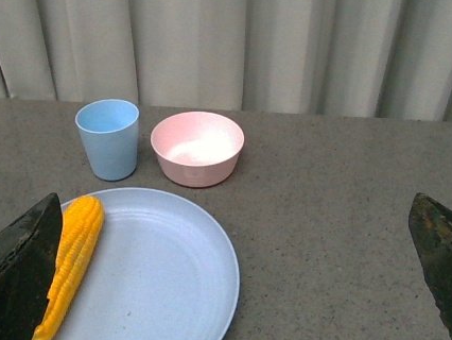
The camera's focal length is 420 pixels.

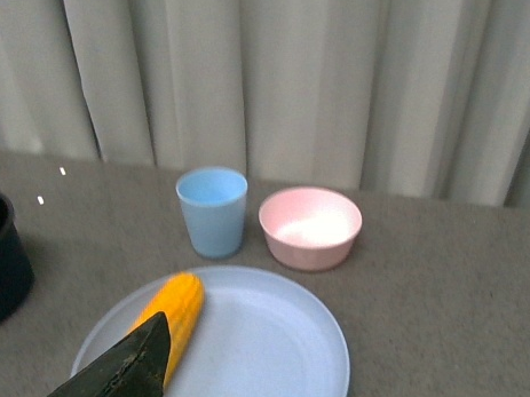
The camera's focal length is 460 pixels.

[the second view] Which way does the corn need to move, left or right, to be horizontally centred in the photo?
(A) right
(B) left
A
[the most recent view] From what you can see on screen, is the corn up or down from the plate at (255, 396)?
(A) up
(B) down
A
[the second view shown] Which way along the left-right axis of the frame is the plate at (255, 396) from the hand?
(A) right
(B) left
B
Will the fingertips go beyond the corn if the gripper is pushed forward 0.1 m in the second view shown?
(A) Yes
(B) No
B
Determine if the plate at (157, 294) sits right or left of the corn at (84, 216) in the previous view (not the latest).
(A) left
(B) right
B
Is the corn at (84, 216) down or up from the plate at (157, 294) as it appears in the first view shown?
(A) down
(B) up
B
